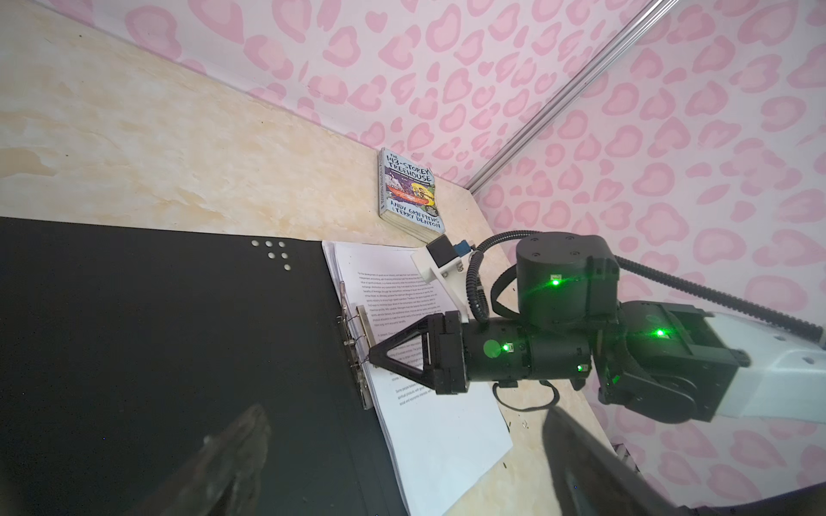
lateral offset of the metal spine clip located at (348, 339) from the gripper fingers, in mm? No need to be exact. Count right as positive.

-58

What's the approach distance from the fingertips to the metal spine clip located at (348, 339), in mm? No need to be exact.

195

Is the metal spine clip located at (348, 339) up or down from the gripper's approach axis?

down

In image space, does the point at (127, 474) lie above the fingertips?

no

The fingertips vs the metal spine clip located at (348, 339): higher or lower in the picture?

lower

